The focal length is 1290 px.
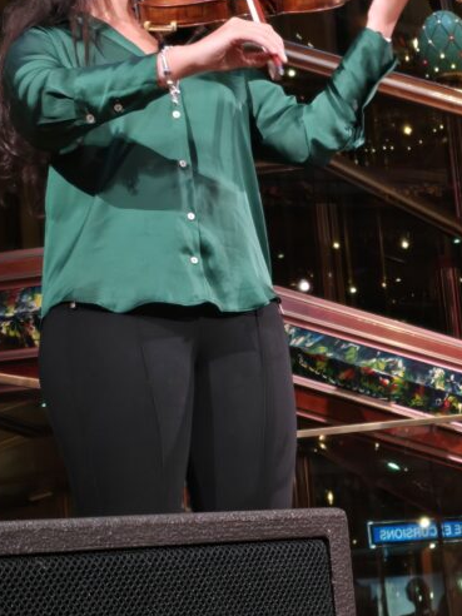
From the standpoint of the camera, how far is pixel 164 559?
1.05 m

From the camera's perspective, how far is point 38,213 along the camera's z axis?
2.08 metres

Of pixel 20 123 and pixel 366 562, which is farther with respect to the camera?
pixel 366 562

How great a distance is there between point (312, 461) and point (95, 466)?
6.00 ft

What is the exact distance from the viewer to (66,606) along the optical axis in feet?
3.24

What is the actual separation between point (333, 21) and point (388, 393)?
91.9 inches

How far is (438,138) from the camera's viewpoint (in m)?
6.08

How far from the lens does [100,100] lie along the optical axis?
68.6 inches

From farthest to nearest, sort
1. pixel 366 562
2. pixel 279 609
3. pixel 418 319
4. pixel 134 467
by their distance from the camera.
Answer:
pixel 418 319, pixel 366 562, pixel 134 467, pixel 279 609

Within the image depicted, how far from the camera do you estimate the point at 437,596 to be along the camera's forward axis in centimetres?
333

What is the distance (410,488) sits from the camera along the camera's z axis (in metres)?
3.45

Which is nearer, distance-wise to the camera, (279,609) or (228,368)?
(279,609)

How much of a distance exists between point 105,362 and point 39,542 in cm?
75

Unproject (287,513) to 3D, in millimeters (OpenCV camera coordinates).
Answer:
(50, 181, 1135)

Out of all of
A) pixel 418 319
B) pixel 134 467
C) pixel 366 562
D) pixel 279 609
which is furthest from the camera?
pixel 418 319

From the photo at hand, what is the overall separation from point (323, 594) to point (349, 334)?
157 inches

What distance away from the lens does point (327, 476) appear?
3470 millimetres

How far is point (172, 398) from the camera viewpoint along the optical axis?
1733mm

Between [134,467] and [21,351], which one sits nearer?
[134,467]

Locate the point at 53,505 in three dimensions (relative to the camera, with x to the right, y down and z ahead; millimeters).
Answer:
(-560, 624, 4124)

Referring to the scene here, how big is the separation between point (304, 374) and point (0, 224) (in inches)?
60.0

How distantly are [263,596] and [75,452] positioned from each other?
0.67 metres

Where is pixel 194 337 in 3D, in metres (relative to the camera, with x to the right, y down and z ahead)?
(-0.05, 0.04, 1.79)
